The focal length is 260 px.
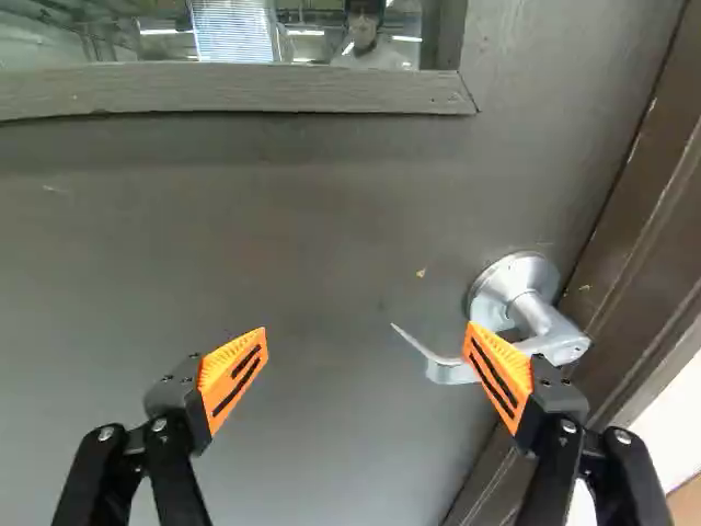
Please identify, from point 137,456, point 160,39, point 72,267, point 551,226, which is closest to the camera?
point 137,456

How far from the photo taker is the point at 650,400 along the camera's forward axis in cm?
22.3

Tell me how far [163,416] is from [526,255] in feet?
0.84

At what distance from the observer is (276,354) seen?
8.85 inches

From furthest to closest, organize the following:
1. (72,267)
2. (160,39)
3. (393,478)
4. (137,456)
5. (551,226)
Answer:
(393,478)
(551,226)
(72,267)
(160,39)
(137,456)

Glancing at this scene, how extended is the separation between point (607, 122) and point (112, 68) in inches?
11.43

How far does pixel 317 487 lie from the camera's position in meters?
0.36

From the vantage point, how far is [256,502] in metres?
0.35

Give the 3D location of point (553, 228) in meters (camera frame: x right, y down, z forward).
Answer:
(0.160, -0.037, 0.214)

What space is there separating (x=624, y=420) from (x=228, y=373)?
0.34m

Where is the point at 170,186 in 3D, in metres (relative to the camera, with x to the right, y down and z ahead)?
(-0.108, -0.049, 0.147)

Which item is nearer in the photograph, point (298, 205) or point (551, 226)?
point (298, 205)

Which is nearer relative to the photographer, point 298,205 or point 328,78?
point 328,78

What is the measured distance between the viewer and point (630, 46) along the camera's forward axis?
0.15 metres

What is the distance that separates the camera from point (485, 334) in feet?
0.53

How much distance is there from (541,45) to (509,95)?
0.096ft

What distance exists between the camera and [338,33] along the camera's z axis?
13.8cm

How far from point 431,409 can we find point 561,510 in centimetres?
26.0

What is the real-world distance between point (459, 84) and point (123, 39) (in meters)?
0.17

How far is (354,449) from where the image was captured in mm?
332

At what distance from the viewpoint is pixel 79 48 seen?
0.12m

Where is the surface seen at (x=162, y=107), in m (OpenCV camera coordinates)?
(-0.095, -0.079, 0.123)

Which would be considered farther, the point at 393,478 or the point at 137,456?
the point at 393,478
